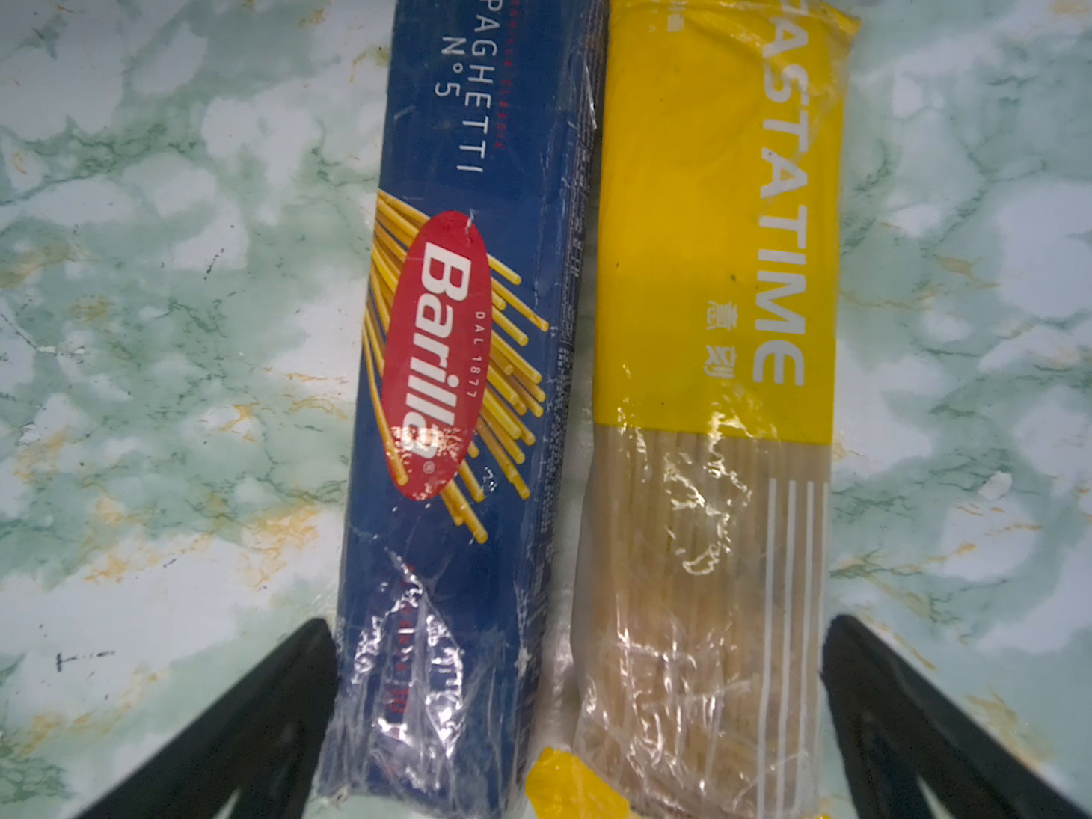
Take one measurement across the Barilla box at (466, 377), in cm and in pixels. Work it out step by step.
Physical span: about 6.7 cm
Edge pixels: (359, 366), (567, 388)
Span in pixels = sqrt((567 - 359)^2 + (388 - 366)^2) = 209 px
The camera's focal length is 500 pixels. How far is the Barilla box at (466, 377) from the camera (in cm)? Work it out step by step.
Distance from the camera = focal length * physical span / span in pixels = 500 * 6.7 / 209 = 16.0 cm
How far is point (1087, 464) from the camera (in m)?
0.164
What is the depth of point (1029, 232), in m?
0.172
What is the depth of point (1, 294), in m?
0.231
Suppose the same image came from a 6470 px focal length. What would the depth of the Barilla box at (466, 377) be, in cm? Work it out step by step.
Distance from the camera = focal length * physical span / span in pixels = 6470 * 6.7 / 209 = 207.4 cm
